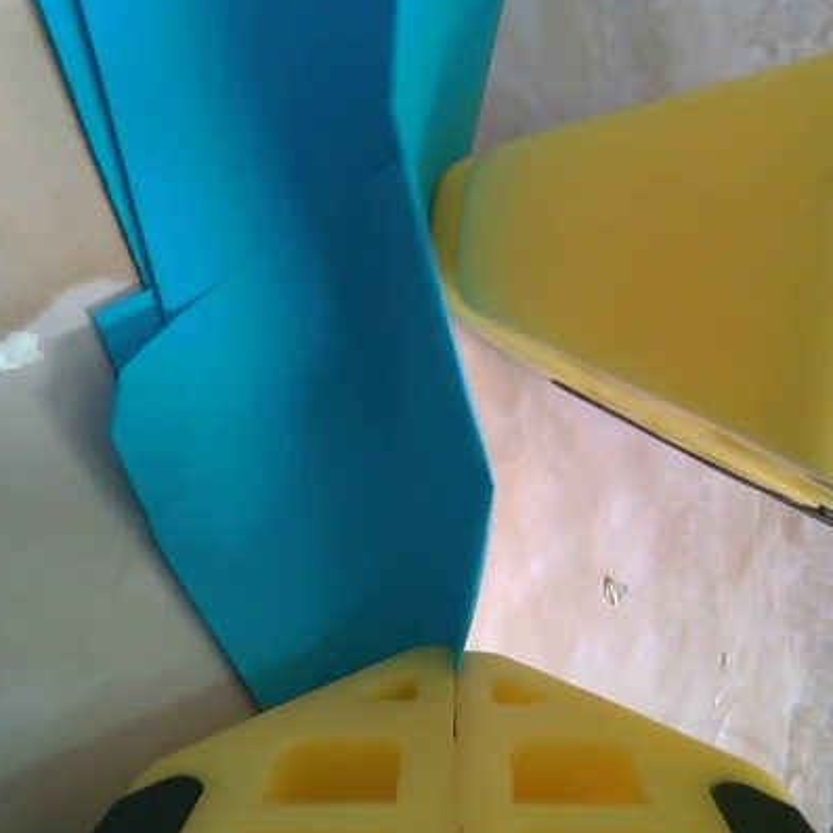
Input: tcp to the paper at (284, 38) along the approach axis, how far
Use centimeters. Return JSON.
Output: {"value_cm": 1.2}
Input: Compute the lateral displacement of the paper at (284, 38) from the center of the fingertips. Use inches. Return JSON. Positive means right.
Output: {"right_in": -0.6}
